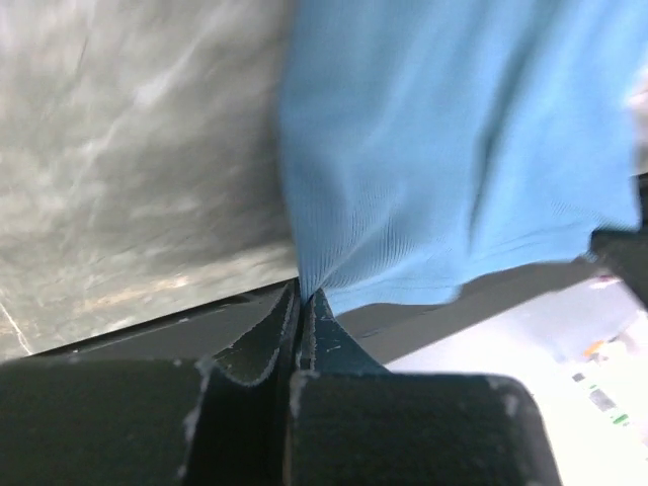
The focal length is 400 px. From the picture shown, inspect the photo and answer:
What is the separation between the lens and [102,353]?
0.161 m

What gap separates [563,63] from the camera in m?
0.163

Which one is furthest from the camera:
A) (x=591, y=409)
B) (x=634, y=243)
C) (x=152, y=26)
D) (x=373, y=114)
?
(x=591, y=409)

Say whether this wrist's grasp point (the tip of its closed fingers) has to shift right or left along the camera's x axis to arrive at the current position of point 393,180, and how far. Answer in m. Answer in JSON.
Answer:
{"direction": "right", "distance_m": 0.035}

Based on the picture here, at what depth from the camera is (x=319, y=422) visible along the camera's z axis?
3.1cm

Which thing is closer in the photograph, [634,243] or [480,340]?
[634,243]

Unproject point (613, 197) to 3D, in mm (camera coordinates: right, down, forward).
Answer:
(150, -25, 202)

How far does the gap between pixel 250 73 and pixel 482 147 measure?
110mm

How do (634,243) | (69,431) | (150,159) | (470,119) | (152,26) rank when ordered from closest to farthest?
(69,431) → (152,26) → (150,159) → (470,119) → (634,243)

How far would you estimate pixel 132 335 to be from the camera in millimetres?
162

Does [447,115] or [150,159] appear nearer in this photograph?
[150,159]

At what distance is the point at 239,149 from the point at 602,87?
174 mm

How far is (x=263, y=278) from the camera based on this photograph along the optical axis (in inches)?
7.02

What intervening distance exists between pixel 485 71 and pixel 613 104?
88 millimetres

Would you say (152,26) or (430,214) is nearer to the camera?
(152,26)

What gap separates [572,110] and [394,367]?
211mm

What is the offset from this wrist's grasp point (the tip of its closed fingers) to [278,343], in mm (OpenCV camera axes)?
(-4, 4, -61)

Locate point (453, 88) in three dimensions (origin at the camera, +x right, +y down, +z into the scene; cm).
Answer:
(5.0, -6.1, 15.2)

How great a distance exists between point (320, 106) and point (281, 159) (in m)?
0.022

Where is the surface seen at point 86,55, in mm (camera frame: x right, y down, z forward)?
(-57, -46, 94)

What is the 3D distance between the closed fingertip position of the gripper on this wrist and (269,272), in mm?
34

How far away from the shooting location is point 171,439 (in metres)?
0.030

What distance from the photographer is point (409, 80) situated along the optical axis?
0.140m

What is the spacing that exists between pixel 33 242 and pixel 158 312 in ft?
0.182

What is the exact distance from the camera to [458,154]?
172 mm

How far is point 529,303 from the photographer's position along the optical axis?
0.361 metres

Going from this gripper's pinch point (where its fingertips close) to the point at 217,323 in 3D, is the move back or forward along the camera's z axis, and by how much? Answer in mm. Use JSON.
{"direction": "forward", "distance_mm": 31}
